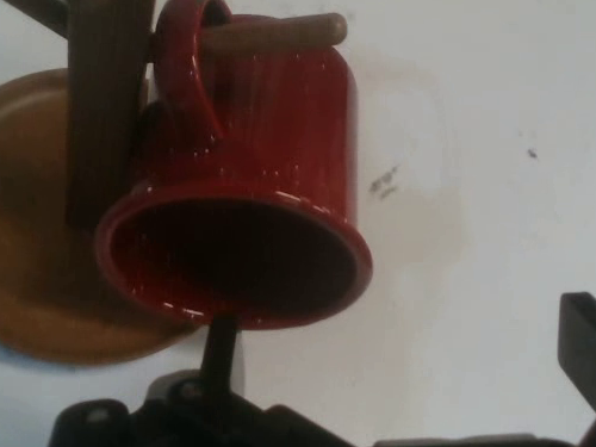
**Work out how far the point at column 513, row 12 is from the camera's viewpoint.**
19.0 inches

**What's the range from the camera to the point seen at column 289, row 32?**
8.4 inches

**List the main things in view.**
Red mug, wooden stand, white surface, dark gripper parts

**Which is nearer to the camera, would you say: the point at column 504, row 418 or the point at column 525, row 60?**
the point at column 504, row 418

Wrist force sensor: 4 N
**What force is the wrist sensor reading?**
The wrist sensor is reading 4 N.

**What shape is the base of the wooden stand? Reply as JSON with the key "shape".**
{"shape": "round"}

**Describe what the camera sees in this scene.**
A glossy red mug hangs by its handle from a wooden peg on an upright wooden stand with a round base. The stand is on a white surface that has a few dark marks. Dark gripper parts show along the bottom and right edges of the photo.

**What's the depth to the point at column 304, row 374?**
13.2 inches

